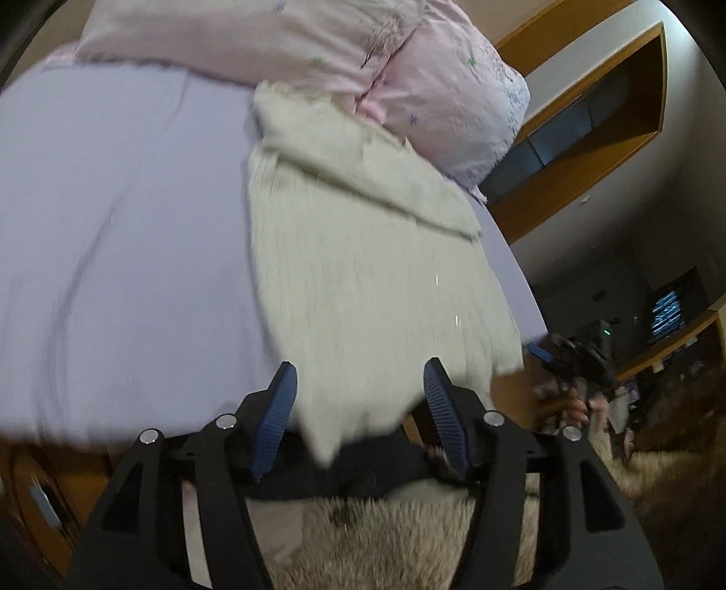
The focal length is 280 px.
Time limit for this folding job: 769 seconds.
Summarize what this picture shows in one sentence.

A gripper with two open fingers faces a cream garment laid over the edge of a bed with a pale sheet and light-coloured pillows, with a shaggy rug below and another device held by a hand off to the right.

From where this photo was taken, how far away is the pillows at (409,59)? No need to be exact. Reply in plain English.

Its depth is about 381 mm.

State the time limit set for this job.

The time limit for this job is 769 seconds.

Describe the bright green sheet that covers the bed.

The sheet on the bed is not bright green; it is a plain pale lavender-grey.

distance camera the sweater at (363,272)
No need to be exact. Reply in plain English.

The sweater at (363,272) sits about 254 mm away.

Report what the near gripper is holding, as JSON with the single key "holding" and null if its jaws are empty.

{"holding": null}

